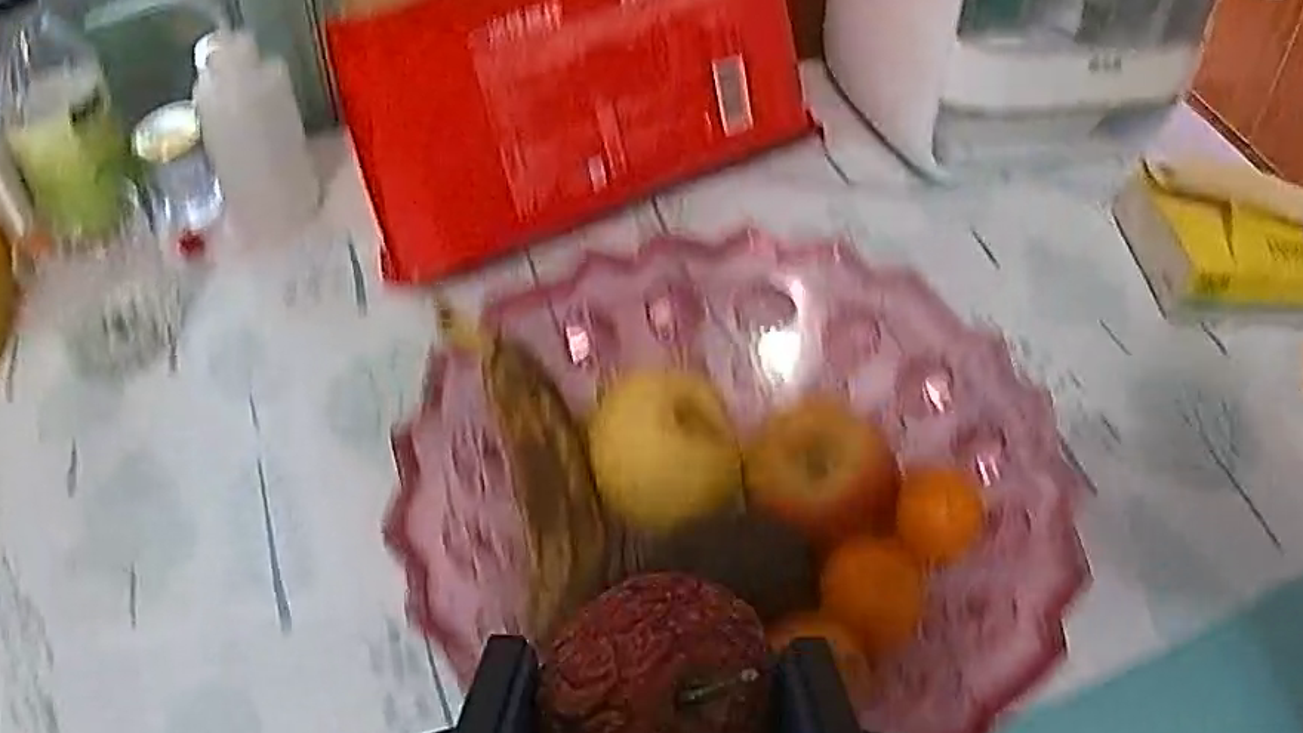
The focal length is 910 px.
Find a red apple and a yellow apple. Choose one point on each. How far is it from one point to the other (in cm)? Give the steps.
Red apple: pixel (821, 465), depth ≈ 36.8 cm
Yellow apple: pixel (664, 443), depth ≈ 36.3 cm
Offset in the image plane ≈ 6.5 cm
Depth offset = 36.8 − 36.3 = 0.5 cm
Distance = √(offset in the image plane² + depth offset²) = √(6.5² + 0.5²) = 6.5 cm
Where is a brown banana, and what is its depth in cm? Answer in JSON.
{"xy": [548, 471], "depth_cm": 36.7}
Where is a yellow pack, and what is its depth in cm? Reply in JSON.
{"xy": [1235, 248], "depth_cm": 46.7}
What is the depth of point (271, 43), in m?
0.581
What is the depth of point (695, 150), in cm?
52.7
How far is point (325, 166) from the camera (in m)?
0.583
